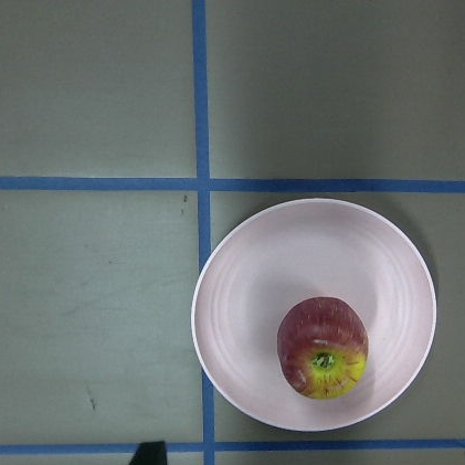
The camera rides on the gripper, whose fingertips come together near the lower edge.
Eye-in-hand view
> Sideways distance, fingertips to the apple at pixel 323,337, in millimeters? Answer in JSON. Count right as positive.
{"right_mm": 19}
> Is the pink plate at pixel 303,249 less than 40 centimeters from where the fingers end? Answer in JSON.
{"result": true}
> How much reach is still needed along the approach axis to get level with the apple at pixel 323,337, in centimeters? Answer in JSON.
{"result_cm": 21.1}
